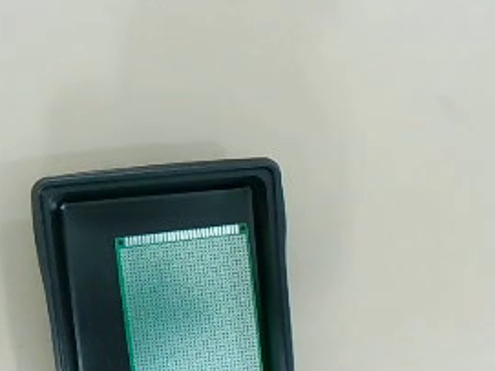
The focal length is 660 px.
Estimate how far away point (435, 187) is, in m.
0.404
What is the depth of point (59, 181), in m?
0.351
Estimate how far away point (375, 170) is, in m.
0.399
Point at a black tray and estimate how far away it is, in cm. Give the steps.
Position in the image: (86, 214)
Endpoints: (54, 343), (290, 317)
Apparent size = √((290 - 54)² + (343 - 317)²) = 237 px
True size ≈ 13.4 cm
Depth = focal length × true size / apparent size = 660 × 13.4 / 237 = 37.3 cm
